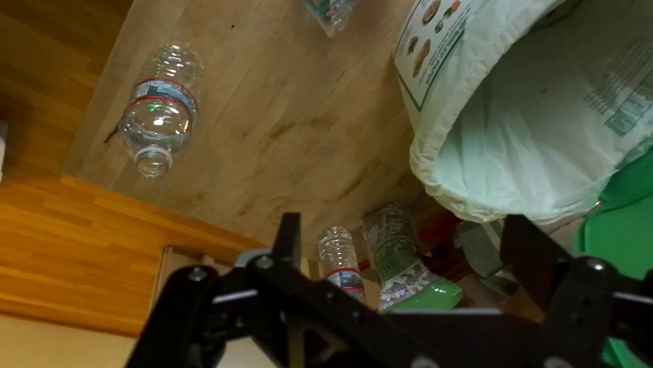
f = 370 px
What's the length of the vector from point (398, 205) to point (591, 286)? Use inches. 22.0 in
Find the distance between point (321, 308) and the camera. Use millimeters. 87 mm
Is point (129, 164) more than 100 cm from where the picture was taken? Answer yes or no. no
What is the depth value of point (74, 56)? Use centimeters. 129.2 cm
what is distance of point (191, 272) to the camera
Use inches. 4.2 in
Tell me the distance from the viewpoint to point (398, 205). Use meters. 0.656 m
